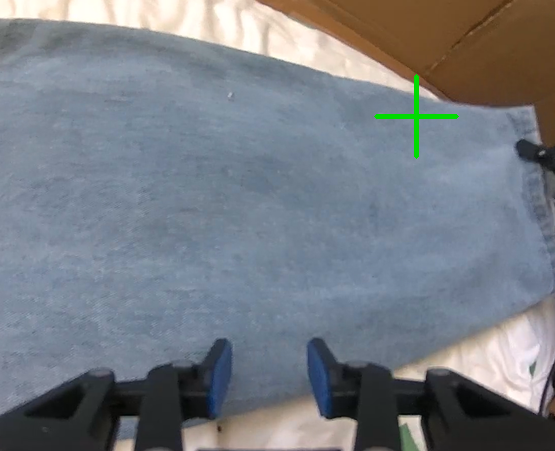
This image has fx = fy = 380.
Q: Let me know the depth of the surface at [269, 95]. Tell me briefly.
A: Its depth is about 279 millimetres.
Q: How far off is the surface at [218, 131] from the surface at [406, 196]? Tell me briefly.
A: About 160 millimetres.
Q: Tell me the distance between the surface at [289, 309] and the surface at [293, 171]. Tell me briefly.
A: Just about 96 millimetres.
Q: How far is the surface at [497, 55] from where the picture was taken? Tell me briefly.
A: About 411 millimetres from the camera.
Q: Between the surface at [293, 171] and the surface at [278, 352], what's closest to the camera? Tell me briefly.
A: The surface at [278, 352] is closer.
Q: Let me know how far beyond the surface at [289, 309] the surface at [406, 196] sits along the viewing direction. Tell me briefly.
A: Depth difference is 81 millimetres.
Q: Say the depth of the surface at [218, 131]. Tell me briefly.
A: 244 millimetres.
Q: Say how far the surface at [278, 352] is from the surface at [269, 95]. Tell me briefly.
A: Just about 188 millimetres.
